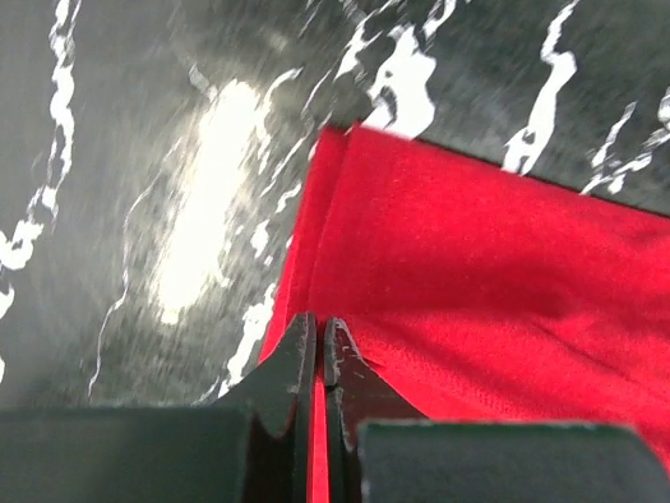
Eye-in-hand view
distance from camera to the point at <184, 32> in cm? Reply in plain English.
About 18.5 cm from the camera.

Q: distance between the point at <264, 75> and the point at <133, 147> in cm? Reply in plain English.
roughly 6.0 cm

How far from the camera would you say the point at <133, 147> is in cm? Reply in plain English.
The camera is 19.8 cm from the point at <133, 147>.

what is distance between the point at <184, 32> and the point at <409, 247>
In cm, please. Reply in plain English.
Roughly 11.9 cm.

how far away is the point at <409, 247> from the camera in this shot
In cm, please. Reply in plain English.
The camera is 20.5 cm from the point at <409, 247>.

